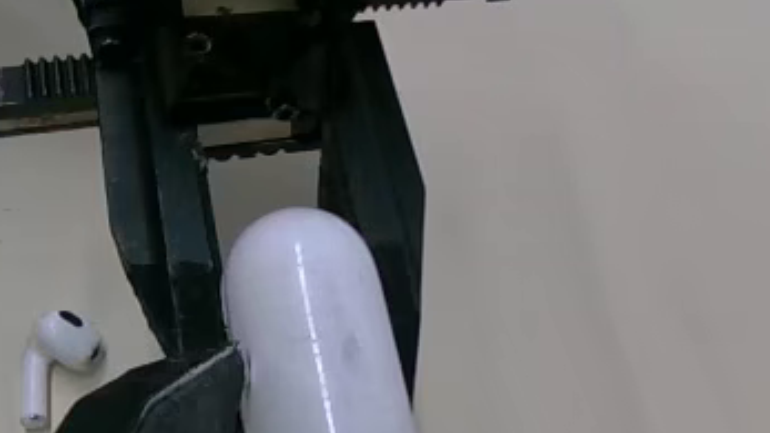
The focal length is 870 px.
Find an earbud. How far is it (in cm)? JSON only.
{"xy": [67, 340], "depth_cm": 21.7}
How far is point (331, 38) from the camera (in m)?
0.154
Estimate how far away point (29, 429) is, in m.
0.211
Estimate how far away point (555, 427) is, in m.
0.254
